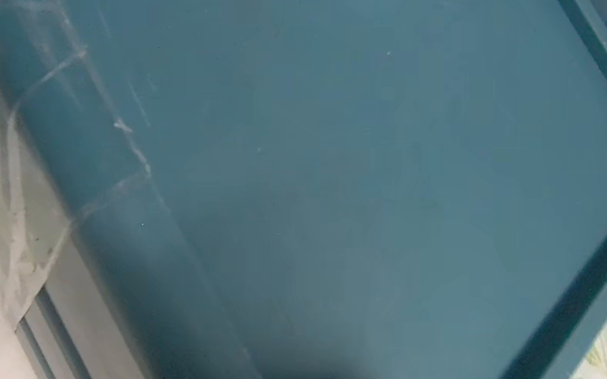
| sensor-to-point (300, 152) distance | 11.1 cm |
| sensor-to-point (153, 207) distance | 7.7 cm |
| sensor-to-point (515, 128) distance | 15.6 cm |
| sensor-to-point (363, 47) distance | 12.9 cm |
| sensor-to-point (527, 154) distance | 15.5 cm |
| sensor-to-point (9, 352) distance | 26.0 cm |
| camera range to point (152, 162) | 9.4 cm |
